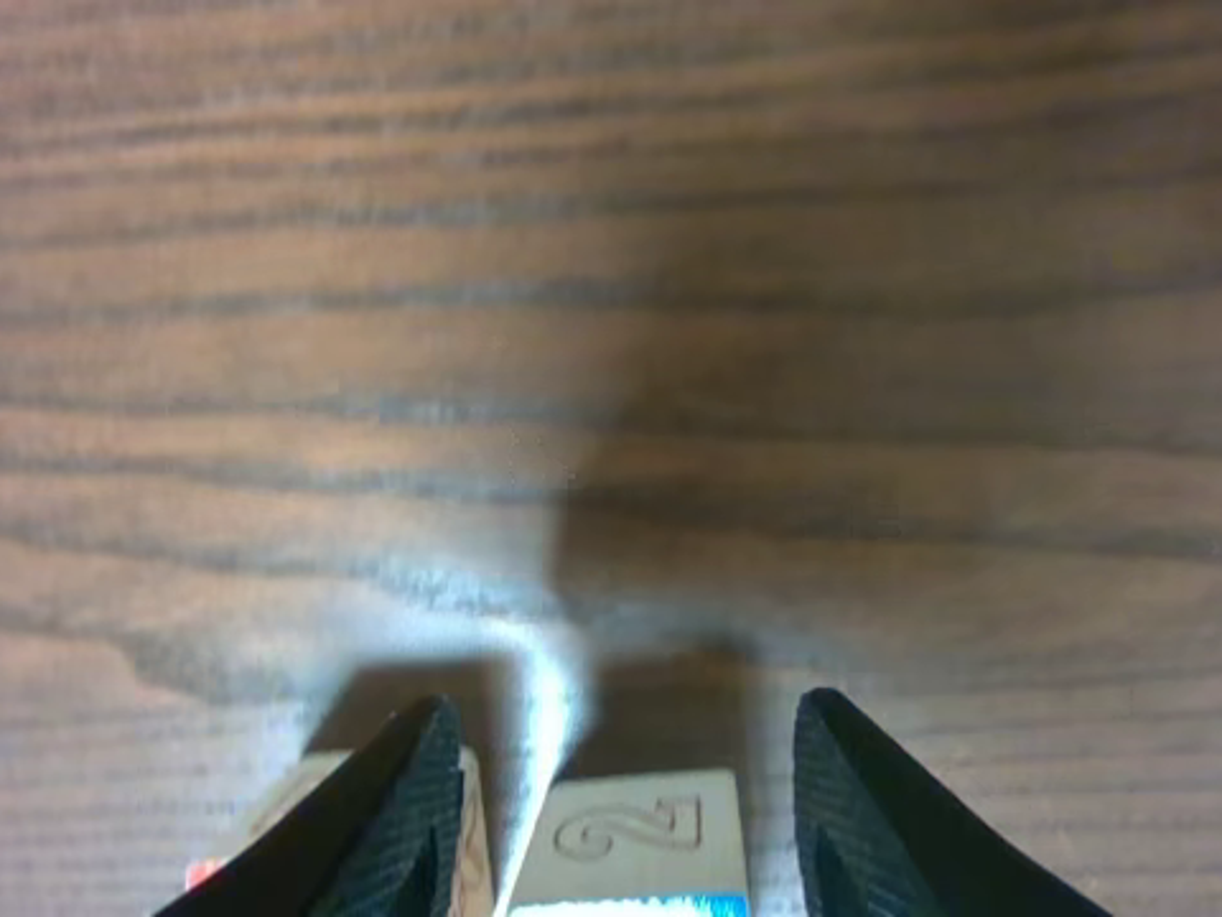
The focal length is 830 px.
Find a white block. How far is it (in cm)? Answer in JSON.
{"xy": [637, 836], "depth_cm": 10.8}
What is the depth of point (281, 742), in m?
0.132
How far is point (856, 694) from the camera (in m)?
0.123
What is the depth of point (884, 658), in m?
0.122
